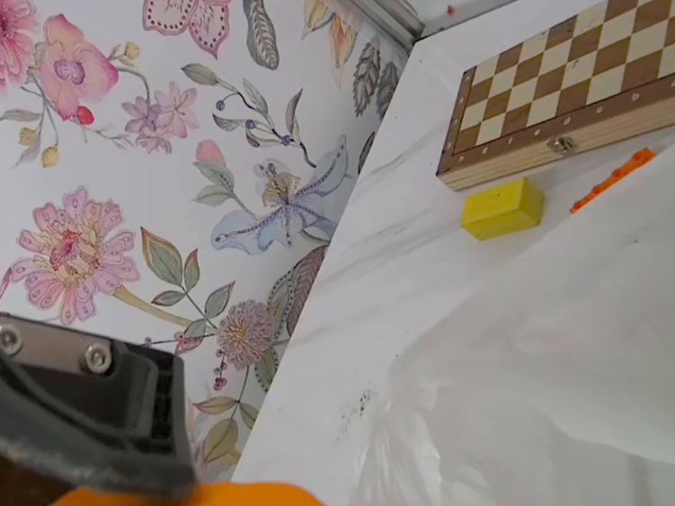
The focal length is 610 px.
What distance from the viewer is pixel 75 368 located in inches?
5.10

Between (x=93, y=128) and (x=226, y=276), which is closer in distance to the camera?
(x=93, y=128)

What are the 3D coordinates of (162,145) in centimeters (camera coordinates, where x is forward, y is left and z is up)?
(74.5, 22.2, 12.6)

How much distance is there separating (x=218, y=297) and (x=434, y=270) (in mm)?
293

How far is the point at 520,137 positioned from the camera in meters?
0.60

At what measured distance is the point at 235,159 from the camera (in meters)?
0.81

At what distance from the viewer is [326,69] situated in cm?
88.0

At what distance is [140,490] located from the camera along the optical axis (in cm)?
7.5

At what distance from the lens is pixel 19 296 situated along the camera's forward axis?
25.37 inches

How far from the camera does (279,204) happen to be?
2.774 ft

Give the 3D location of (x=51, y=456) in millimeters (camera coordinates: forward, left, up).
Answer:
(77, 40, -27)

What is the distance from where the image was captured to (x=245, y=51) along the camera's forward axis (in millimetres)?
809

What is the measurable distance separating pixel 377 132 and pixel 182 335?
39.7 centimetres

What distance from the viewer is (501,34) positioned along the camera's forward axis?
750 millimetres

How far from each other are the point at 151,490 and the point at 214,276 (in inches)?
28.75

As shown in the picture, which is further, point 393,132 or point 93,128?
point 393,132

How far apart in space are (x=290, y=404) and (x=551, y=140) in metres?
0.37

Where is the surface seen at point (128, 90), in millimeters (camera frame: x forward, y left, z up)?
(718, 255, 184)

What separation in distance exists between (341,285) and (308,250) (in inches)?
5.34

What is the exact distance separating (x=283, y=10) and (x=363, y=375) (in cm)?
46.8
